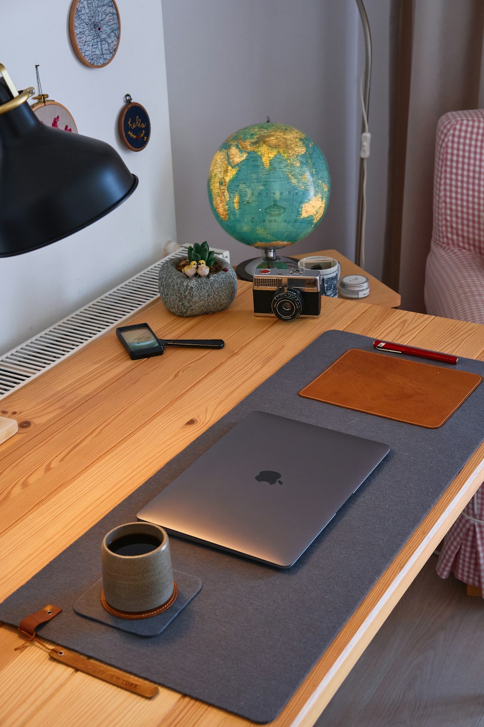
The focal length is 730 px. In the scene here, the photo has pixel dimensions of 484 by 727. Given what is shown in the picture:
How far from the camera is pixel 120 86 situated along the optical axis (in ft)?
4.65

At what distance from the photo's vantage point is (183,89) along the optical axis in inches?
72.2

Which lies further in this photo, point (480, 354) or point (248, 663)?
point (480, 354)

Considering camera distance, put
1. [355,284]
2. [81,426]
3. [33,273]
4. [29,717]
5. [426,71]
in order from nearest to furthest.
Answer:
[29,717] → [81,426] → [33,273] → [355,284] → [426,71]

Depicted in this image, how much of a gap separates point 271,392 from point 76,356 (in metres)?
0.36

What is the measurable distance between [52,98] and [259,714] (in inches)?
40.9

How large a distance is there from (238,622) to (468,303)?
1191mm

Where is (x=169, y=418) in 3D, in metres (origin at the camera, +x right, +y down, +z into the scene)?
(-0.10, 0.08, 1.05)

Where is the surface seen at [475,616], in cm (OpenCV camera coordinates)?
(49, 53, 154)

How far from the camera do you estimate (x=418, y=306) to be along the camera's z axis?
2.30 m

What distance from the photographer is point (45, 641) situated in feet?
2.30

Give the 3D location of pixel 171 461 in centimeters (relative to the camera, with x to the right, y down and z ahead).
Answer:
(-9, 13, 96)

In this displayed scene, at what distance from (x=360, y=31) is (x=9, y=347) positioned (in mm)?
1460

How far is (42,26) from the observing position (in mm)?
1201

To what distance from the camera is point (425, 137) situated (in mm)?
2045

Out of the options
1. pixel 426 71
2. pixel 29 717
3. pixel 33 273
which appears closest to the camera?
pixel 29 717

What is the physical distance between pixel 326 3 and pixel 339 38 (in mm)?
103

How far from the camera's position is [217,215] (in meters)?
1.56

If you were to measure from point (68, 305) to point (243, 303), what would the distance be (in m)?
0.34

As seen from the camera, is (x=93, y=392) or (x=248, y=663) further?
(x=93, y=392)

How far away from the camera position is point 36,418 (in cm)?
107

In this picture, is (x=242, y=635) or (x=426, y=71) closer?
(x=242, y=635)

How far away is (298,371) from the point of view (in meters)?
1.15
